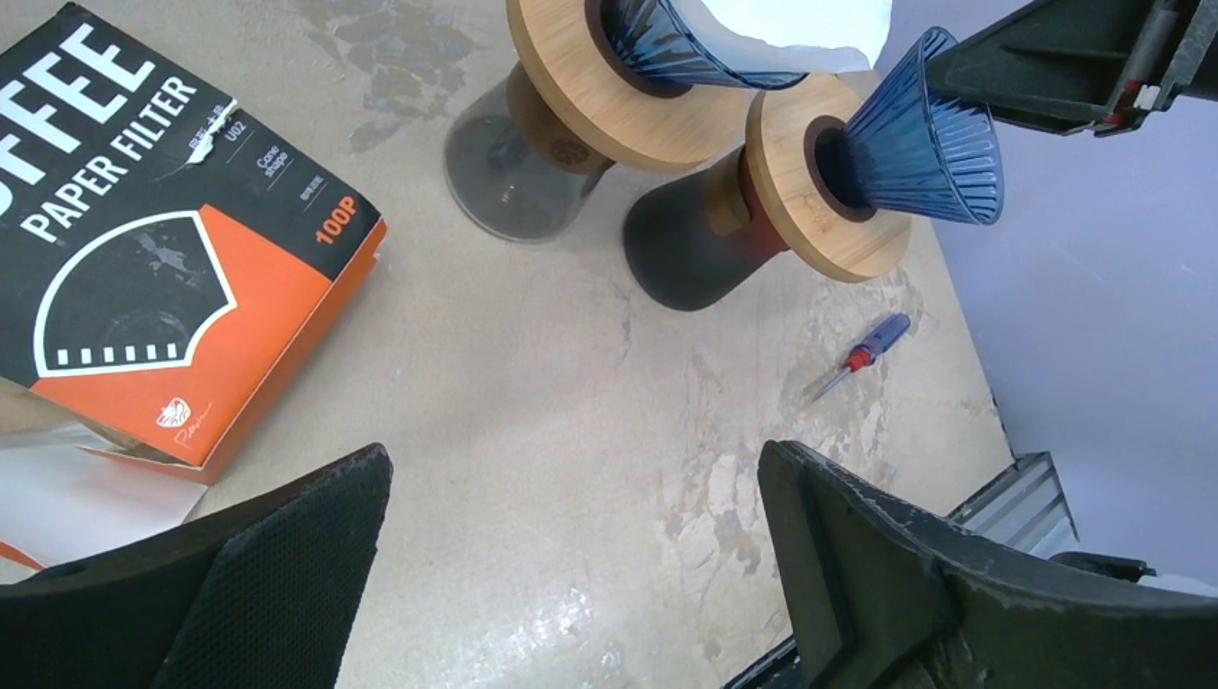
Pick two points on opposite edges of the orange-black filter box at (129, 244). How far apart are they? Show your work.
Physical span ~ 12.9 cm
Edges: (30, 390), (230, 97)
Apparent span = sqrt((230 - 30)**2 + (390 - 97)**2) = 355 px
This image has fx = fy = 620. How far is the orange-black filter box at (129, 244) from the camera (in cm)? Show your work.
Depth = focal length * physical span / apparent span = 620 * 12.9 / 355 = 22.5 cm
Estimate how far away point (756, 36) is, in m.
0.192
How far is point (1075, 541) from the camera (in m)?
0.660
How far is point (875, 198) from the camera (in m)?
0.321
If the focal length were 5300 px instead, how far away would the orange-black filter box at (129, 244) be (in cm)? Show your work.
Depth = focal length * physical span / apparent span = 5300 * 12.9 / 355 = 192.6 cm
